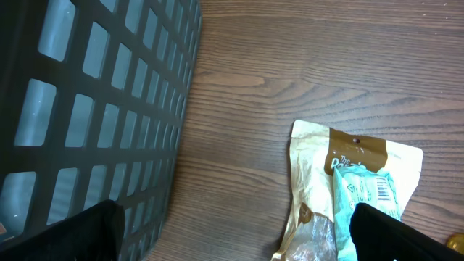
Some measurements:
Operator: Determine the lateral and vertical displacement of the end effector required to align it with the basket at x=94, y=109 in the gripper's own frame. Reply in plain English.
Robot: Jog 7.1cm to the left and 2.9cm up.
Operator: How much reach is still needed along the approach axis to get level with the snack pouch at x=349, y=188? Reply in plain English.
Robot: It's 11.9cm.
Operator: How far in front of the tool tip does the basket at x=94, y=109 sit along the tool axis, ignoring sideways offset? Reply in plain English.
Robot: The basket at x=94, y=109: 4.3cm.
Operator: Side offset from my fingertips to the snack pouch at x=349, y=188? Reply in plain English.
Robot: Approximately 11.9cm to the right.
